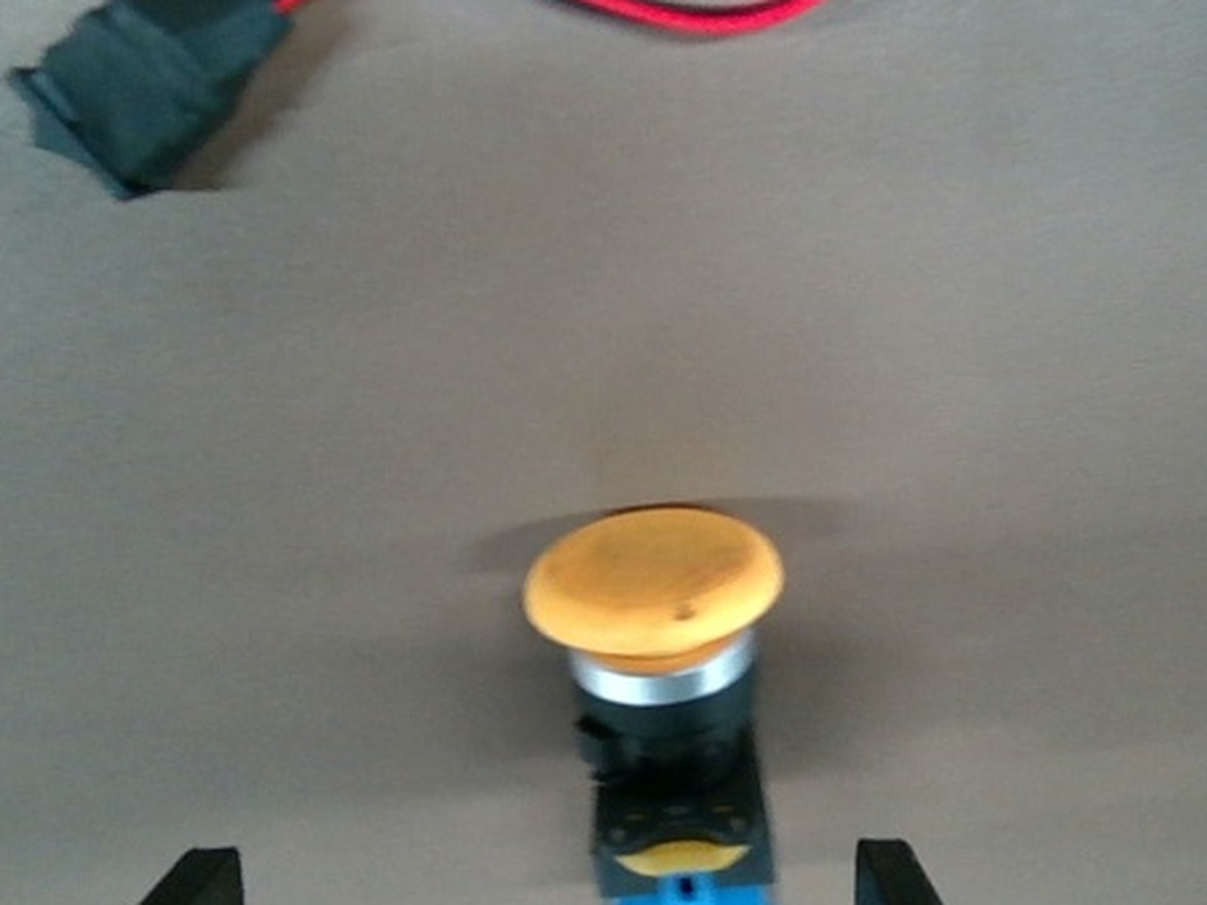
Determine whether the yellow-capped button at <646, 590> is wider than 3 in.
no
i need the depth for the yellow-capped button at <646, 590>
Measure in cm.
approximately 15.6 cm
